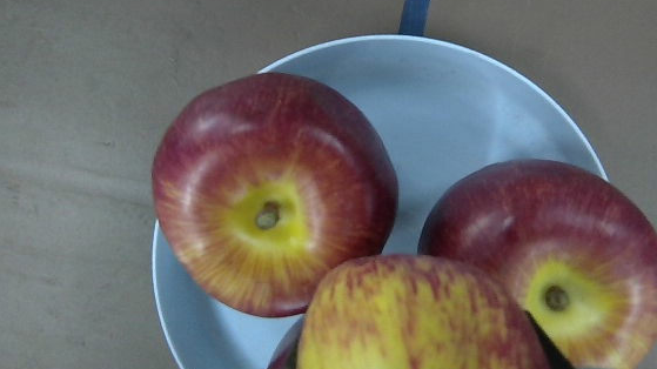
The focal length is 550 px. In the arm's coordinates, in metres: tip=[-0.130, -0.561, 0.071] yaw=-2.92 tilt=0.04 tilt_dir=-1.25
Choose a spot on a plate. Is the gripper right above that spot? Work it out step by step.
Plate: at (451, 112)
Spot straight below the gripper: (407, 266)
Error right in the picture ≈ 0.019 m
Error up in the picture ≈ 0.066 m
Picture right, in the arm's axes = (cos(yaw), sin(yaw)) = (cos(-2.92), sin(-2.92)) = (-0.976, -0.220)
Picture up, in the arm's axes = (-sin(yaw), cos(yaw)) = (0.220, -0.976)
Move = error right · picture right + error up · picture up = 0.019 · (-0.976, -0.220) + 0.066 · (0.220, -0.976) = (-0.004, -0.069) m
Target = tip + move = (-0.130, -0.561) + (-0.004, -0.069) = (-0.134, -0.630) m
Length of the move = √((-0.004)² + (-0.069)²) = 0.069 m
Lined up (within 0.02 m)? 0.069 ≥ 0.02, so no
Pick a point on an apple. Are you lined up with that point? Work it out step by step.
Apple: at (276, 186)
Spot straight below the gripper: (407, 266)
Error right in the picture ≈ -0.040 m
Error up in the picture ≈ 0.047 m
Picture right, in the arm's axes = (cos(yaw), sin(yaw)) = (cos(-2.92), sin(-2.92)) = (-0.976, -0.220)
Picture up, in the arm's axes = (-sin(yaw), cos(yaw)) = (0.220, -0.976)
Move = error right · picture right + error up · picture up = -0.040 · (-0.976, -0.220) + 0.047 · (0.220, -0.976) = (0.049, -0.037) m
Target = tip + move = (-0.130, -0.561) + (0.049, -0.037) = (-0.081, -0.598) m
Length of the move = √(0.049² + (-0.037)²) = 0.061 m
Lined up (within 0.02 m)? 0.061 ≥ 0.02, so no
